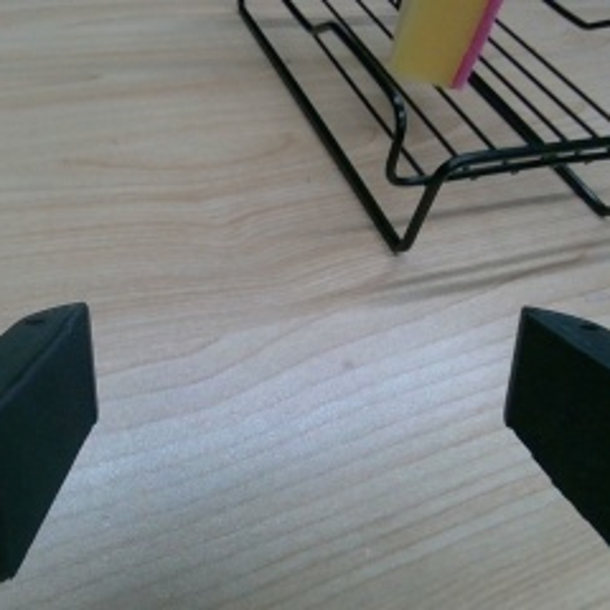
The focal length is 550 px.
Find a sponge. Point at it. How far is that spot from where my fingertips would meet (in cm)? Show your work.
Where the fingertips would meet: pixel (296, 342), depth ≈ 11.4 cm
Sponge: pixel (438, 39), depth ≈ 20.4 cm
Ahead = object depth - fingertip depth = 20.4 - 11.4 = 9.0 cm
Right of the fingertips ≈ 6.0 cm
Down from the fingertips ≈ -10.6 cm
Total distance = √(ahead² + right² + down²) = √(9.0² + 6.0² + (-10.6)²) = 15.1 cm
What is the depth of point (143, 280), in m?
0.19
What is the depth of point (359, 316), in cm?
18.9
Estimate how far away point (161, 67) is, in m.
0.27
